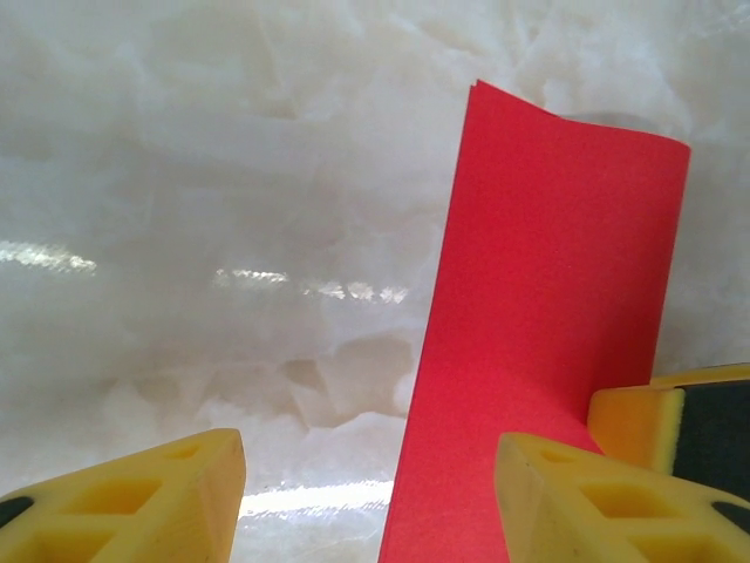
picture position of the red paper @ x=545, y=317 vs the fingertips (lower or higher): higher
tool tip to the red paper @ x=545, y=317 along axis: 7.1 centimeters
